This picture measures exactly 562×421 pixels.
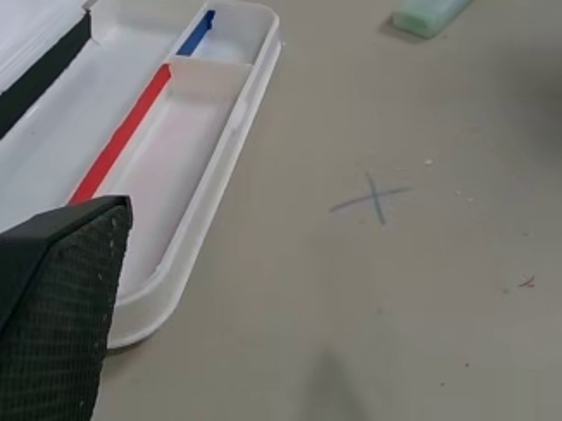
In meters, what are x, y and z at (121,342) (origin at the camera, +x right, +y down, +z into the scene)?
(-0.043, 0.036, 0.189)

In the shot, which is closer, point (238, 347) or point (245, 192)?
point (238, 347)

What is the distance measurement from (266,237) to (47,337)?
0.159 m

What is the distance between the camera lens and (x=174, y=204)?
0.755ft

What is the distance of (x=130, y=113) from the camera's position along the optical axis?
0.841 ft

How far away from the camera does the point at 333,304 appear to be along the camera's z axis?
0.212m

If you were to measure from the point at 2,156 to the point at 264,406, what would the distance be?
13.5 centimetres

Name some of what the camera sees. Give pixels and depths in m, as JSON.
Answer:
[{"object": "faint pen cross", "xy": [371, 199], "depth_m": 0.252}]

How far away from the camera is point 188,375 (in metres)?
0.189

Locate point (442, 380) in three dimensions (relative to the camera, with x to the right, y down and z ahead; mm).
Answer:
(45, 47, 189)

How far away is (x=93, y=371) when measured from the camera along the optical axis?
0.089 metres

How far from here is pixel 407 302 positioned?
21.3 centimetres

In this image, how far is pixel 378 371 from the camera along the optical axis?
19.2 centimetres

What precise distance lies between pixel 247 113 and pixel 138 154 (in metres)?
0.046

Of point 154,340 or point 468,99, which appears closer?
point 154,340

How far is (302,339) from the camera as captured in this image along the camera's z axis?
7.88 inches

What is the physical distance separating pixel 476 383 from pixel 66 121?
0.581 feet
